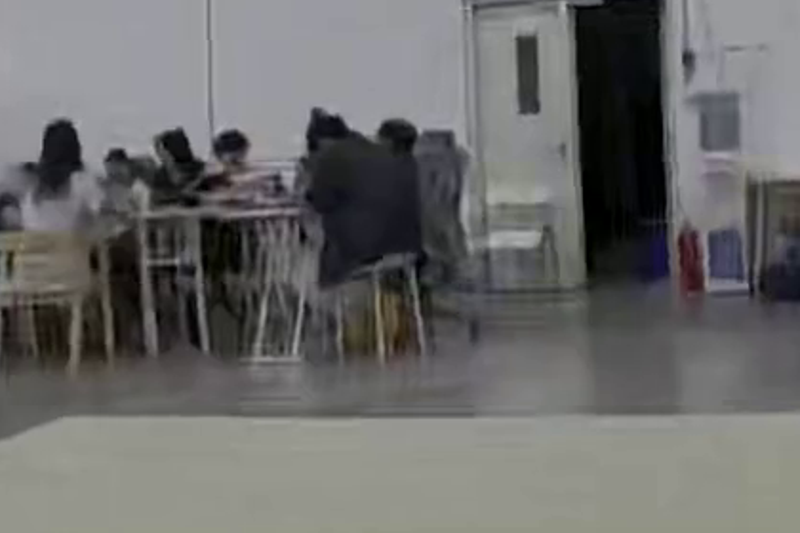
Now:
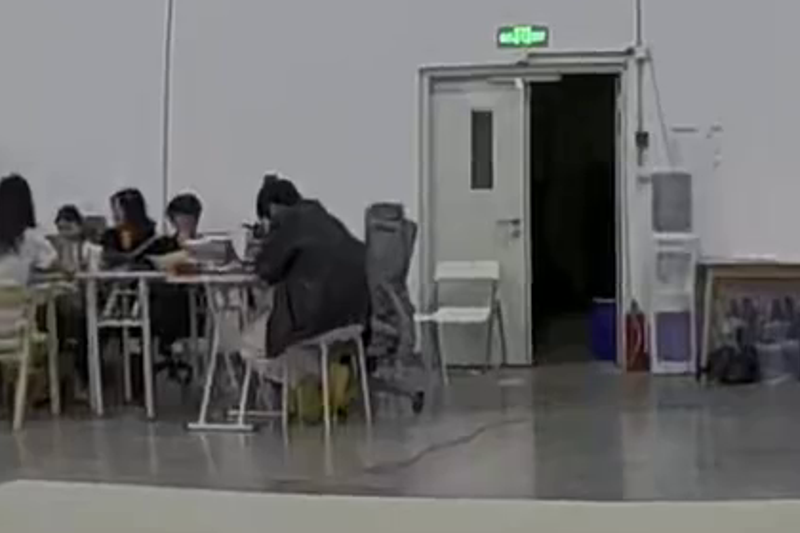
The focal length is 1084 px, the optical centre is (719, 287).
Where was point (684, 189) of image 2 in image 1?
[733, 108]
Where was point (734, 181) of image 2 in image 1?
[782, 99]
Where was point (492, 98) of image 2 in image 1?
[536, 22]
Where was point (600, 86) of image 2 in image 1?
[645, 7]
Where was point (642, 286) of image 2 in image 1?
[693, 206]
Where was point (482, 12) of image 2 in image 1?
out of view
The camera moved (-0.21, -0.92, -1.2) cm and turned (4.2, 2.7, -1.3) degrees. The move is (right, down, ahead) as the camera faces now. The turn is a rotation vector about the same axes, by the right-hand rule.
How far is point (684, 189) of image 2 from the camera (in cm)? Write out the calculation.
Same point in image 1: (733, 108)
Lens distortion: small
Without the rotation = (733, 108) rotated by (-4.2, -2.7, 1.3) degrees = (685, 189)
Shift in x = 685 - 684 = 1 px, too small to triangulate
Estimated depth ~ 712.4 cm
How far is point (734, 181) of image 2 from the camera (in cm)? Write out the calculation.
Same point in image 1: (782, 99)
Lens distortion: small
Without the rotation = (782, 99) rotated by (-4.2, -2.7, 1.3) degrees = (734, 181)
Shift in x = 734 - 734 = 0 px, too small to triangulate
Estimated depth ~ 730.3 cm
